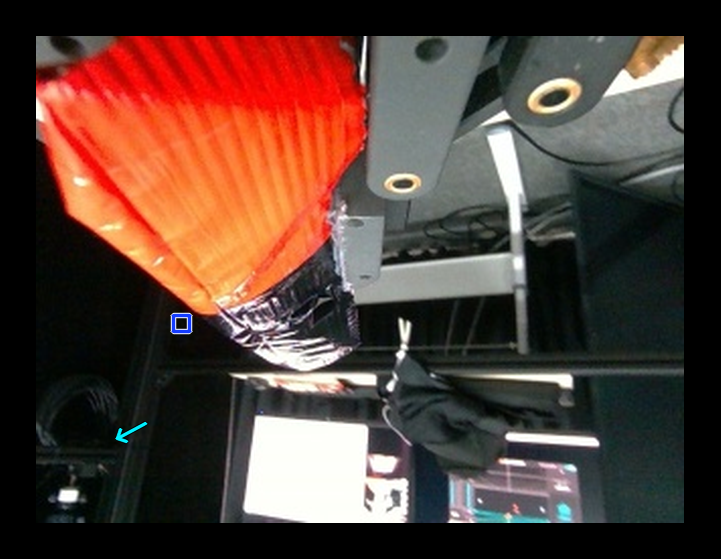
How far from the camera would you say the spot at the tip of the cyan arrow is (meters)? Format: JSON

{"value_m": 1.24}

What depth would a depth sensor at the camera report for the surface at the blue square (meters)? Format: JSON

{"value_m": 1.40}

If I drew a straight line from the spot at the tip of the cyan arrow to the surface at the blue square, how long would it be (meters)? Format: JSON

{"value_m": 0.37}

